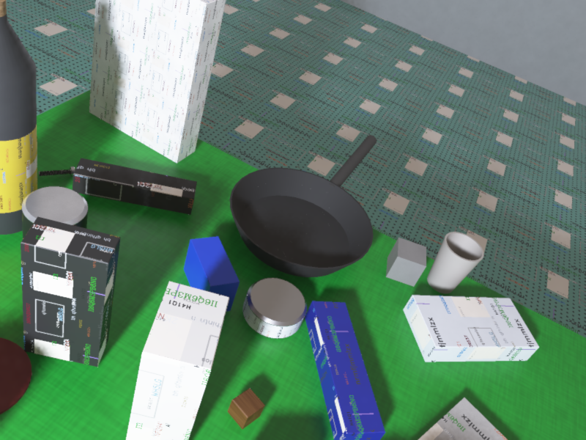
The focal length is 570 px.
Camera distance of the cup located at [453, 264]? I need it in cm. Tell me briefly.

The cup located at [453, 264] lies at roughly 88.4 cm from the camera.

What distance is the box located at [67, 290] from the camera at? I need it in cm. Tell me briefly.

The distance between the lens and the box located at [67, 290] is 58.0 cm.

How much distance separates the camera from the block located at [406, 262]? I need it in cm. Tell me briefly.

From the lens, the block located at [406, 262] is about 89.6 cm away.

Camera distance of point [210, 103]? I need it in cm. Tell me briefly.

The camera is separated from point [210, 103] by 247.0 cm.

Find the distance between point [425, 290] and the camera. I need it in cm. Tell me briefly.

Along the camera's viewing axis, point [425, 290] is 92.7 cm out.

